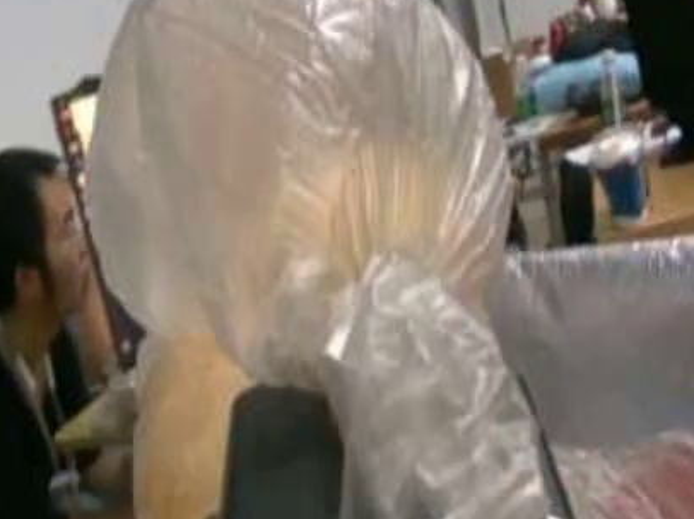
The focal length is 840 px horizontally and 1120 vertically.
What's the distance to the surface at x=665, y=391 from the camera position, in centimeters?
Maybe 45.4 cm.
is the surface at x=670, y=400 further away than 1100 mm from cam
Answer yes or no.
no
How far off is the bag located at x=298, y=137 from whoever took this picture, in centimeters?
It's 14.2 cm away.
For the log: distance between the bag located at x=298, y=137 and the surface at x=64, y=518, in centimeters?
About 157.8 cm apart.
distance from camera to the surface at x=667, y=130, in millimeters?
It's about 1788 mm away.
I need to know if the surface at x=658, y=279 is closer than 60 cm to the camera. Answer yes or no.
yes
